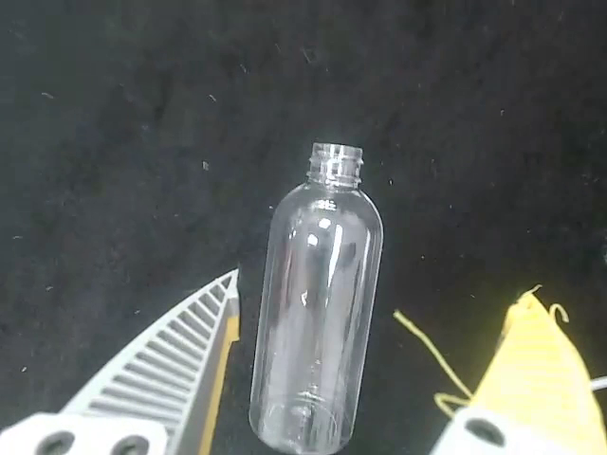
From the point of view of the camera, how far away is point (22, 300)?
0.195 meters

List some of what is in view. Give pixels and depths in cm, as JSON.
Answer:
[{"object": "counter", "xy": [114, 114], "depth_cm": 17.9}]

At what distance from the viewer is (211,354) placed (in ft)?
0.324

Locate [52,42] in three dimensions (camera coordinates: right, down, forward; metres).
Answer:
(-0.099, -0.074, 0.178)

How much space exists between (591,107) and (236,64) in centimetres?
13.3

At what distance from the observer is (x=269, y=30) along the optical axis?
167mm

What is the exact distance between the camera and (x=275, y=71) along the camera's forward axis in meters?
0.169

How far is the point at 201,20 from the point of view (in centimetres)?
17.0

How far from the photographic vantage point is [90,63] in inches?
6.99

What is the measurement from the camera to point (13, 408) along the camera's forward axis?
203 millimetres

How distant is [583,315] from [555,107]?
81mm

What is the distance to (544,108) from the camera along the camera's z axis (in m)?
0.159

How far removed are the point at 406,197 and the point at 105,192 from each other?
125 millimetres

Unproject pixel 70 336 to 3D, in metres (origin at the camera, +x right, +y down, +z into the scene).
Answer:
(-0.100, 0.052, 0.195)

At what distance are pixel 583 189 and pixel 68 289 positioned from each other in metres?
0.214
